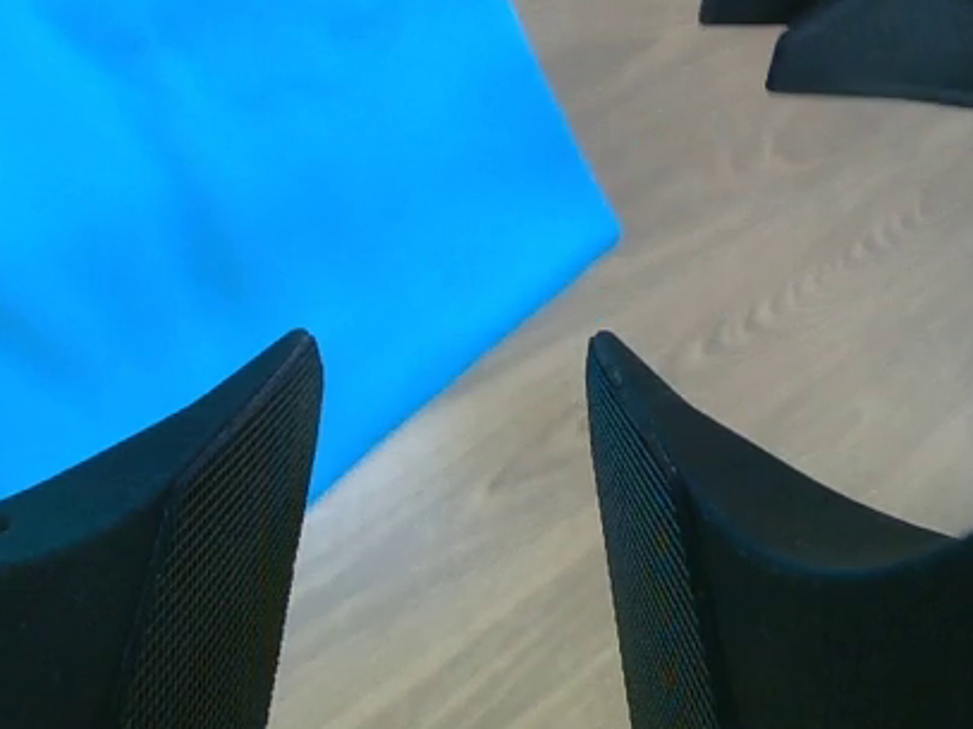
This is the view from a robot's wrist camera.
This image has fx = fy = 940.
Question: Which direction, left or right, aligns the end effector with the cloth at (127, 68)?
Answer: left

Question: Compute the distance along the gripper's forward axis from the finger tips to the cloth at (127, 68). [inches]
Answer: 4.9 in

